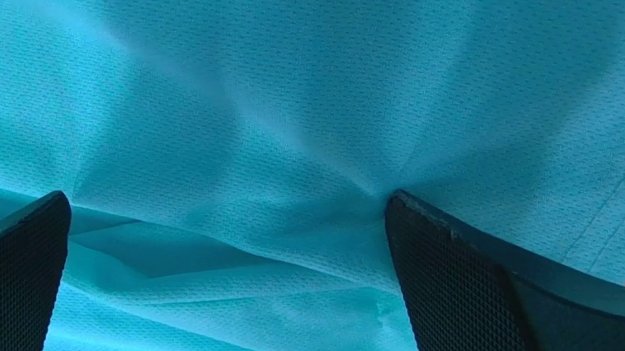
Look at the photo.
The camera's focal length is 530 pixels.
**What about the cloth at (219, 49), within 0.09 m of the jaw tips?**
yes

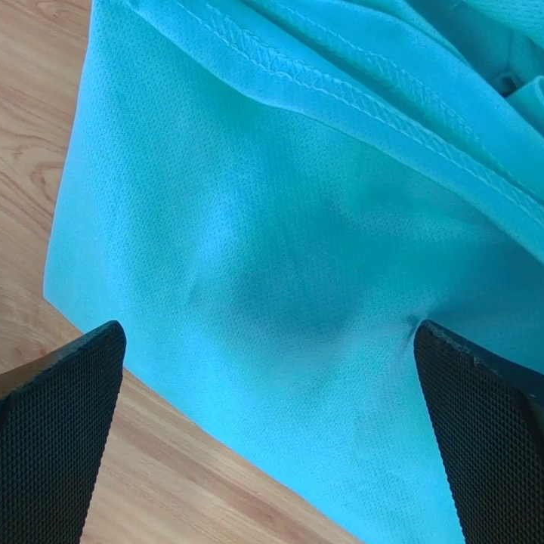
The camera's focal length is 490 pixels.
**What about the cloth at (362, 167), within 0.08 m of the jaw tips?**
yes

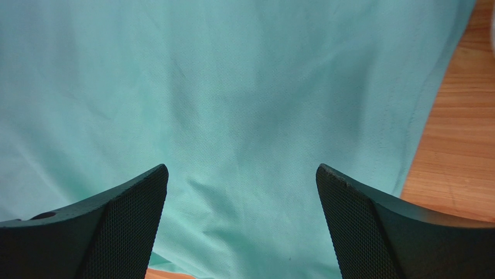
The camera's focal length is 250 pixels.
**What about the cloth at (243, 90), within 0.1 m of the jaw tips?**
yes

